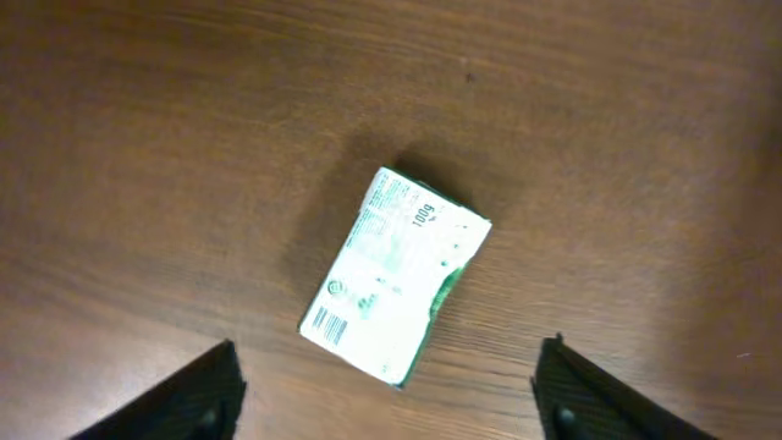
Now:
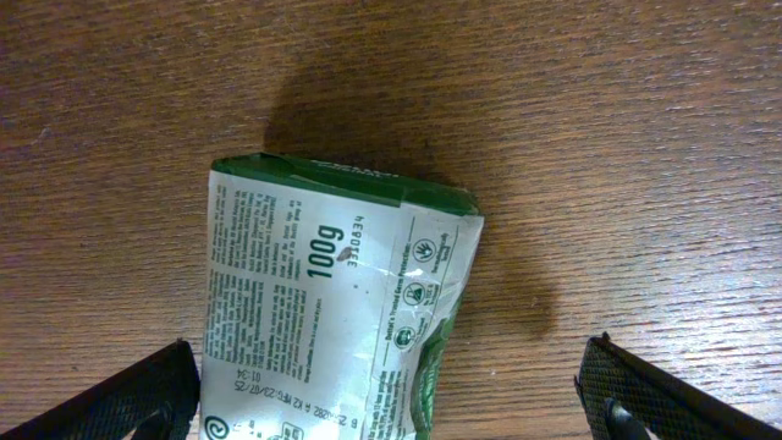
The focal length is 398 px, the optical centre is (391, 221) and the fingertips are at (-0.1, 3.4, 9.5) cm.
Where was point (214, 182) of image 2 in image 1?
[383, 172]
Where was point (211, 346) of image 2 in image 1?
[351, 243]
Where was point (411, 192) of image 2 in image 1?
[465, 204]
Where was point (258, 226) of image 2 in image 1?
[398, 196]
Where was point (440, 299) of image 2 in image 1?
[463, 253]
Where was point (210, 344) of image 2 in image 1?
[351, 241]
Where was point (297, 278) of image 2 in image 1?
[406, 223]
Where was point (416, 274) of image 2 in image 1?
[458, 237]
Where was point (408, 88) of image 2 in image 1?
[469, 164]
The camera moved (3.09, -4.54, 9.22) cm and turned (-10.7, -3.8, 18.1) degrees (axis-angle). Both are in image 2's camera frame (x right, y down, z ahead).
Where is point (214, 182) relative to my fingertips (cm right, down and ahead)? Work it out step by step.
Same point in image 1: (383, 172)
Lens distortion: small
Corrected for the turn = (383, 172) rotated by (10.7, 3.8, -18.1) degrees = (382, 96)
Disparity in x = 382 - 214 = 168 px
Pixels from centre = 382 - 391 = -9 px
Depth = (focal length × move right - pixels from centre × move ahead) / disparity = (398 × 3.09 - (-9) × 9.22) / 168 = (1229.82 - (-82.98)) / 168 = 1312.8 / 168 = 7.8 cm
Right of the camera = (x - centre x) × depth / focal length = (214 - 391) × 7.8 / 398 = -3.5 cm
Down from the camera = (y - centre y) × depth / focal length = (182 - 221) × 7.8 / 398 = -0.8 cm
Offset = (right, down, depth) - fingertips = (-3.5, -0.8, 7.8) - (-0.1, 3.4, 9.5) = (-3.4, -4.2, -1.7) cm
If I closed now, would that point be between the fingertips? no
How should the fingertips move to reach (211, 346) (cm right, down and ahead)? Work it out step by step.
Same point in image 1: (351, 243)
Lens distortion: small
Corrected for the turn = (351, 243) rotated by (10.7, 3.8, -18.1) degrees = (374, 177)
Disparity in y = 177 - 346 = -169 px
Pixels from centre = 177 - 221 = -44 px
Depth = (focal length × move down - pixels from centre × move ahead) / disparity = (398 × (-4.54) - (-44) × 9.22) / (-169) = (-1806.92 - (-405.68)) / (-169) = -1401.24 / (-169) = 8.3 cm
Right of the camera = (x - centre x) × depth / focal length = (211 - 391) × 8.3 / 398 = -3.8 cm
Down from the camera = (y - centre y) × depth / focal length = (346 - 221) × 8.3 / 398 = 2.6 cm
Offset = (right, down, depth) - fingertips = (-3.8, 2.6, 8.3) - (-0.1, 3.4, 9.5) = (-3.7, -0.8, -1.2) cm
If I closed now, would that point be between the fingertips? maybe
